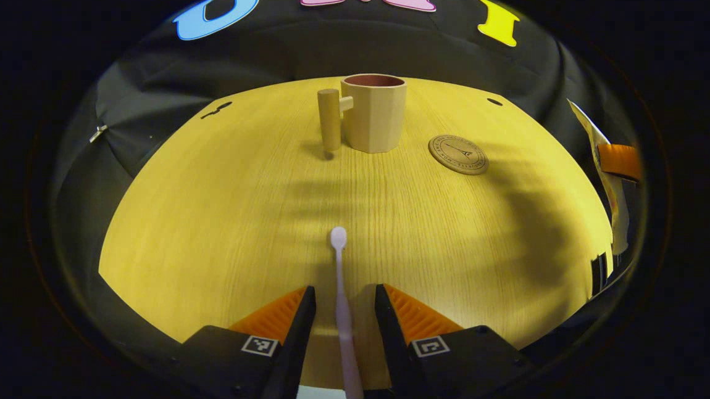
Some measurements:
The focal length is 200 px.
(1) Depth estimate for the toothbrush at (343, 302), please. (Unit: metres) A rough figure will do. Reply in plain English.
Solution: Depth: 0.13 m.
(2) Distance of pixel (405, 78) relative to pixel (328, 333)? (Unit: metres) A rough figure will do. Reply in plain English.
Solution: Approximately 0.68 m.
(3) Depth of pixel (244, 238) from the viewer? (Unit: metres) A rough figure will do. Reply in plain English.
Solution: Roughly 0.17 m.
